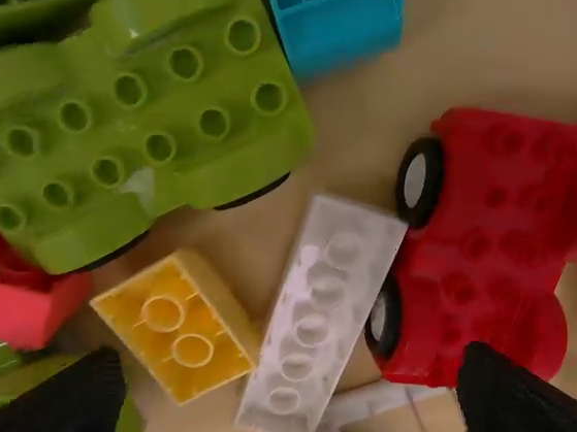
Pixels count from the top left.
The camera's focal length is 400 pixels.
The estimated depth of the close white brick seen at x=319, y=314 from the camera is 14 cm.
The point at x=457, y=343 and the close white brick seen at x=319, y=314 sit about 5 cm from each other.
In this image, the depth of the point at x=341, y=411 is roughly 17 cm.
Of the point at x=299, y=373 and the point at x=518, y=305, the one nearer the lens is the point at x=518, y=305.
The distance from the camera to the point at x=163, y=99 is 11 cm.
